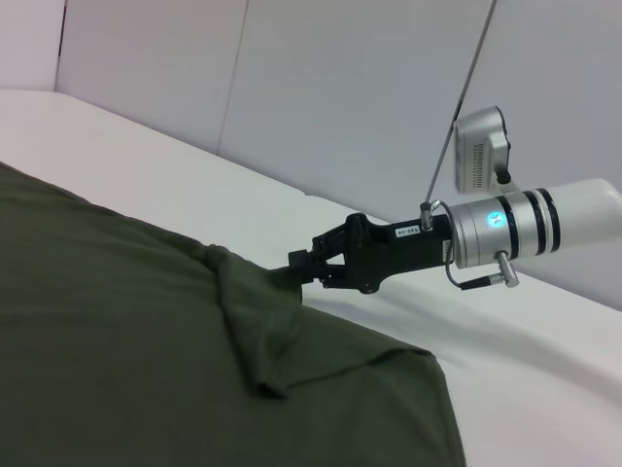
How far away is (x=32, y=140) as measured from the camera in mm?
818

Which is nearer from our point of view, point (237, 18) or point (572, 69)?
point (572, 69)

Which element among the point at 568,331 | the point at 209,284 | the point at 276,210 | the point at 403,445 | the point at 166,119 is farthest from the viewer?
the point at 166,119

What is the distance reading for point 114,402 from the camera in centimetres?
35.6

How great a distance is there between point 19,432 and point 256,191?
594mm

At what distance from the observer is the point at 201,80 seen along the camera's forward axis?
101.0cm

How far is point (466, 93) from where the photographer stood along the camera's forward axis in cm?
82.4

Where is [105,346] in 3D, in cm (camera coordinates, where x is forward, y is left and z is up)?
(40.7, 13.6, -7.5)

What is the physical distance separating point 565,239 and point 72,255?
421 millimetres

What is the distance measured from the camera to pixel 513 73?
2.603 ft

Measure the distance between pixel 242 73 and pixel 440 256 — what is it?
0.579 metres

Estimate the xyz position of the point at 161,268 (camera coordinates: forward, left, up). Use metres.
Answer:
(0.545, 0.131, -0.028)

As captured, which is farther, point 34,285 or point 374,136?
point 374,136

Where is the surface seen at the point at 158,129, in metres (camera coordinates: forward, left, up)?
(1.069, 0.261, 0.194)

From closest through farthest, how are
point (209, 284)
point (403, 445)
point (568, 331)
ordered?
point (403, 445)
point (209, 284)
point (568, 331)

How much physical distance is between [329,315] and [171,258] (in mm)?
162

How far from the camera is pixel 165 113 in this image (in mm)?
1056

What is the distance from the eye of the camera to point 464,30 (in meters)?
0.809

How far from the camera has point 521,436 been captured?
1.438 feet

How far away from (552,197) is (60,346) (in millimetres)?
395

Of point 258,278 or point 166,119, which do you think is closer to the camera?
point 258,278

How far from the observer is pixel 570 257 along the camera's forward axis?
80.6cm

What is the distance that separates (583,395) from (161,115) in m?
0.814
